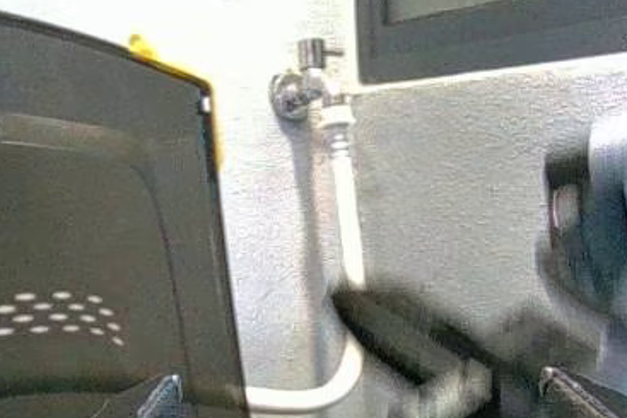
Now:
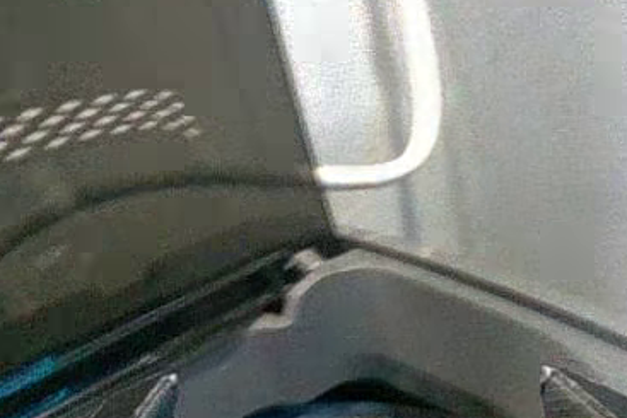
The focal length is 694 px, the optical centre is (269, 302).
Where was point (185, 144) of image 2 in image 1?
[106, 352]
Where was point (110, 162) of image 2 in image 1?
[17, 365]
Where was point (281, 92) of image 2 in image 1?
[216, 310]
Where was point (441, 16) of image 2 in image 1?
[373, 244]
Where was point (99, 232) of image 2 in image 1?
out of view
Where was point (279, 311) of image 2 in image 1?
out of view
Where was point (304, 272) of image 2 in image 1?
out of view
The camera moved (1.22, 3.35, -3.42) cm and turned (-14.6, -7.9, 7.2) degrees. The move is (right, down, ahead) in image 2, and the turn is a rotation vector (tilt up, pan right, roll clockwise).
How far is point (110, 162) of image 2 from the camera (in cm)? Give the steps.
Match in image 1: (17, 365)
Lens distortion: small
With the camera's turn undone = (17, 365) rotated by (14.6, 7.9, -7.2) degrees = (119, 213)
Parallax in y = 213 − 162 = 51 px
Pixels from centre = 213 − 302 = -89 px
Depth = (focal length × move down − pixels from centre × move ahead) ÷ parallax = (694 × 3.35 − (-89) × (-3.42)) ÷ 51 = (2324.9 − 304.38) ÷ 51 = 2020.52 ÷ 51 = 39.6 cm
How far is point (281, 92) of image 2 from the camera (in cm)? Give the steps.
Match in image 1: (216, 310)
Lens distortion: small
With the camera's turn undone = (216, 310) rotated by (14.6, 7.9, -7.2) degrees = (302, 131)
Parallax in y = 131 − 92 = 39 px
Pixels from centre = 131 − 302 = -171 px
Depth = (focal length × move down − pixels from centre × move ahead) ÷ parallax = (694 × 3.35 − (-171) × (-3.42)) ÷ 39 = (2324.9 − 584.82) ÷ 39 = 1740.08 ÷ 39 = 44.6 cm
